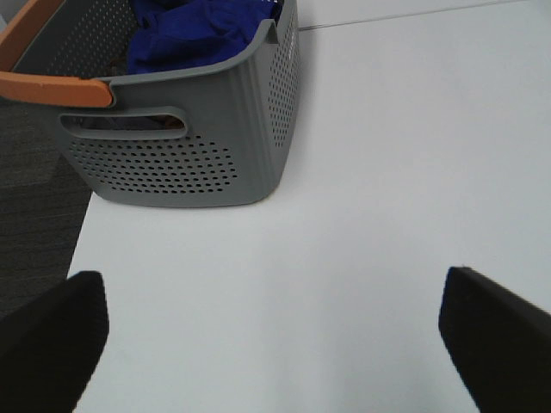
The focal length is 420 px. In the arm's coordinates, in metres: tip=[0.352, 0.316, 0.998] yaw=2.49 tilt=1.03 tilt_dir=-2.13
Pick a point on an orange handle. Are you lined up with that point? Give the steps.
Orange handle: pixel (52, 85)
Spot straight below the gripper: below the image
Error right in the image ≈ -0.193 m
Error up in the image ≈ 0.231 m
Image right, in the arm's axes = (cos(yaw), sin(yaw)) = (cos(2.49), sin(2.49)) = (-0.795, 0.606)
Image up, in the arm's axes = (-sin(yaw), cos(yaw)) = (-0.606, -0.795)
Move = error right × image right + error up × image up = -0.193 × (-0.795, 0.606) + 0.231 × (-0.606, -0.795) = (0.013, -0.301) m
New position = tip + move = (0.352, 0.316) + (0.013, -0.301) = (0.365, 0.015) m
Length of the move = √(0.013² + (-0.301)²) = 0.301 m
Lined up (within 0.02 m)? 0.301 ≥ 0.02, so no
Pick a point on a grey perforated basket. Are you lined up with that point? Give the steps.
Grey perforated basket: pixel (198, 147)
Spot straight below the gripper: below the image
Error right in the image ≈ -0.092 m
Error up in the image ≈ 0.226 m
Image right, in the arm's axes = (cos(yaw), sin(yaw)) = (cos(2.49), sin(2.49)) = (-0.795, 0.606)
Image up, in the arm's axes = (-sin(yaw), cos(yaw)) = (-0.606, -0.795)
Move = error right × image right + error up × image up = -0.092 × (-0.795, 0.606) + 0.226 × (-0.606, -0.795) = (-0.064, -0.235) m
New position = tip + move = (0.352, 0.316) + (-0.064, -0.235) = (0.288, 0.081) m
Length of the move = √((-0.064)² + (-0.235)²) = 0.244 m
Lined up (within 0.02 m)? 0.244 ≥ 0.02, so no
